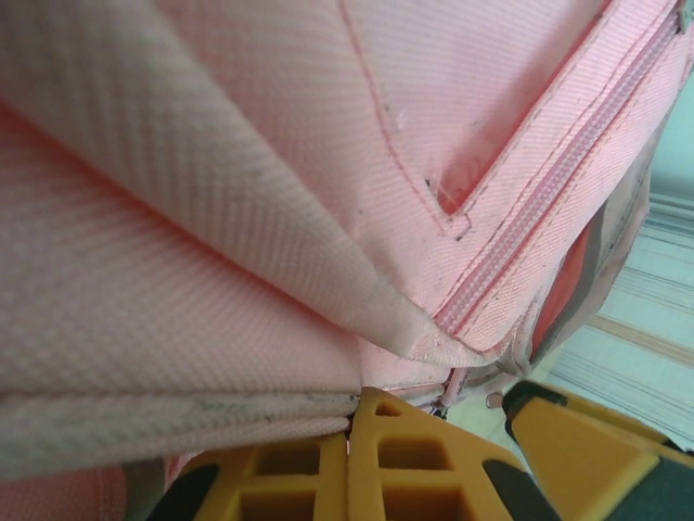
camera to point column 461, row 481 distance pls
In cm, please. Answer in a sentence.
The depth of point column 461, row 481 is 5.9 centimeters.
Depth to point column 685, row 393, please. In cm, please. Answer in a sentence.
In this image, the depth of point column 685, row 393 is roughly 63.3 centimeters.
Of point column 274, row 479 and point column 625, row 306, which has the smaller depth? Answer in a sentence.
In the comparison between point column 274, row 479 and point column 625, row 306, the closer to the camera is point column 274, row 479.
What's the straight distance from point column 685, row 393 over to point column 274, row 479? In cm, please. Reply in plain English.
Straight-line distance, point column 685, row 393 to point column 274, row 479: 79.8 centimeters.
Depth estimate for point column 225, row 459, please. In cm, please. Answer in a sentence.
The estimated depth of point column 225, row 459 from the camera is 6.5 centimeters.
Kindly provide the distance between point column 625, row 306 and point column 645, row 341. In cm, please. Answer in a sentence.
A straight line from point column 625, row 306 to point column 645, row 341 would be 6.4 centimeters long.
